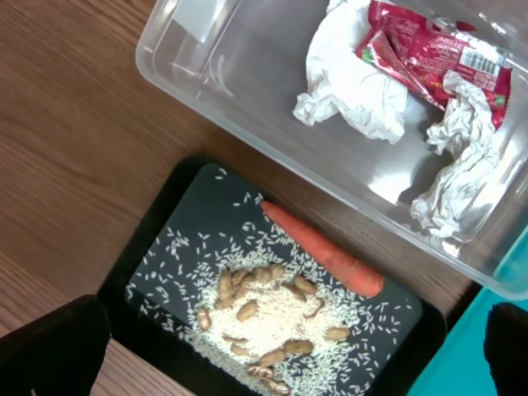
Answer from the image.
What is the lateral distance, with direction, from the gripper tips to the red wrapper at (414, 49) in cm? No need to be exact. right: 9
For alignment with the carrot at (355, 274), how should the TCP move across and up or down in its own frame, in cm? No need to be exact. right: 5 / down: 15
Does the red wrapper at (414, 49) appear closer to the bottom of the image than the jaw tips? no
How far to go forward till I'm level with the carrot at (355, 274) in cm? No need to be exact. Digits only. 20
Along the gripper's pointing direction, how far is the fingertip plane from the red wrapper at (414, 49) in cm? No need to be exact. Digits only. 25
